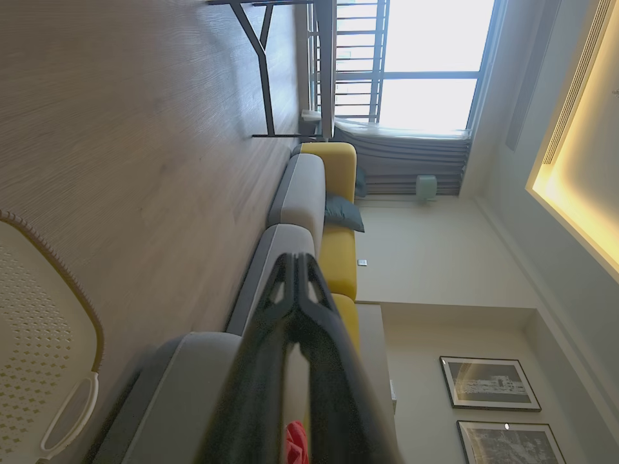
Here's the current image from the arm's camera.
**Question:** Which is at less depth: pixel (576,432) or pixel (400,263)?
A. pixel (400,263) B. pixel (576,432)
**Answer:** B. pixel (576,432)

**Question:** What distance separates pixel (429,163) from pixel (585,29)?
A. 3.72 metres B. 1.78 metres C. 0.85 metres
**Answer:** B. 1.78 metres

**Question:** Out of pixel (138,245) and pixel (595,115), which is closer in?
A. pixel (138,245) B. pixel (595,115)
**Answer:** A. pixel (138,245)

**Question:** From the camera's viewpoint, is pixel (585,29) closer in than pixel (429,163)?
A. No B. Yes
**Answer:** B. Yes

